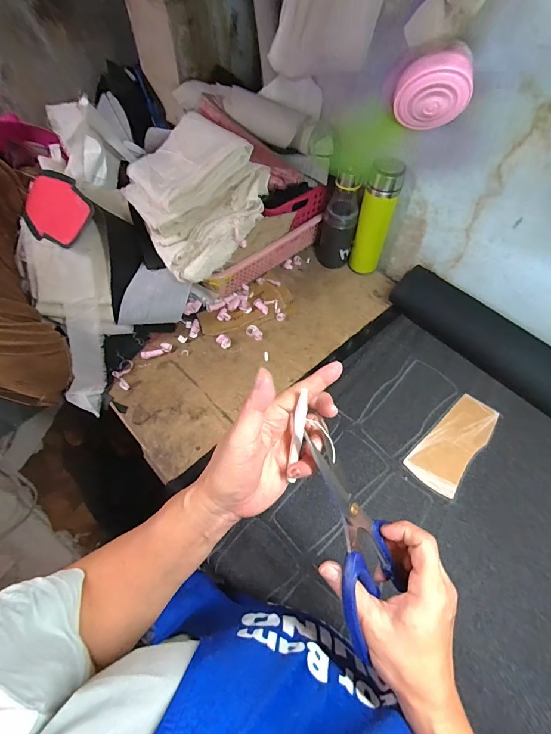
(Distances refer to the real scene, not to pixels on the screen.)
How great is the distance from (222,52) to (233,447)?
0.814m

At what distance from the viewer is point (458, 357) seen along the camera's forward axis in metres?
0.685

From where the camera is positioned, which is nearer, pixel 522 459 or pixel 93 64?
pixel 522 459

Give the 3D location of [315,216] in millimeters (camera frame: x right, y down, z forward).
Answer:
(86, -325, 791)

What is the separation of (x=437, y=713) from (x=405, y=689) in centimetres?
2.2

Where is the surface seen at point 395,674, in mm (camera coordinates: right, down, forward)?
(84, 215, 257)

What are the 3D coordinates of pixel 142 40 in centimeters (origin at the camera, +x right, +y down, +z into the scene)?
(-25.1, -62.0, 69.5)

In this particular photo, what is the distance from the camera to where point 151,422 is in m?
0.620

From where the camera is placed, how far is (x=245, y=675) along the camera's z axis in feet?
0.796

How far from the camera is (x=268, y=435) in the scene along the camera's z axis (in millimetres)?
275

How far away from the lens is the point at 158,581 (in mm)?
284

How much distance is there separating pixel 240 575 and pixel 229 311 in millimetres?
465

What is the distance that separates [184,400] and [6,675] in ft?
1.489

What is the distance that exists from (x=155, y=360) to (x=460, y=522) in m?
0.570

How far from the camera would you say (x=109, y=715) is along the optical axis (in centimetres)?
19.3

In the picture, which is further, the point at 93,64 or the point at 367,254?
the point at 93,64

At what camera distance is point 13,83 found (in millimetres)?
809

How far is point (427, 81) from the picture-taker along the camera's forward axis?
0.359m

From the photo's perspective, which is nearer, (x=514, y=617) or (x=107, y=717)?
(x=107, y=717)

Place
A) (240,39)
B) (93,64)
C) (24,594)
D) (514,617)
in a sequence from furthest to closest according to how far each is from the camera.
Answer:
(93,64)
(240,39)
(514,617)
(24,594)

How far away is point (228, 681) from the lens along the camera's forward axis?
23.1 cm

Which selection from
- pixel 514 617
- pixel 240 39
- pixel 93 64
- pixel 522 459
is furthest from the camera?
pixel 93 64

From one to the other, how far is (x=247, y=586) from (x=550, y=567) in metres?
0.419
